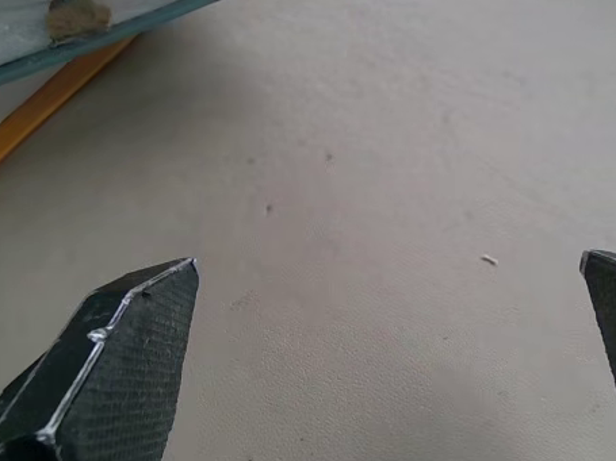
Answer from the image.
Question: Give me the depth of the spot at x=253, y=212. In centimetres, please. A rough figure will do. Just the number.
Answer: 14

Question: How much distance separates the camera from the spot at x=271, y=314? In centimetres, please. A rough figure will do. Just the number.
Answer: 12

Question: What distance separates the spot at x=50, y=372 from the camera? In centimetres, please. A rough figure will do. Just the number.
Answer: 6

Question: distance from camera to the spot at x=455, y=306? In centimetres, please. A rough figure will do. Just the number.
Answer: 12

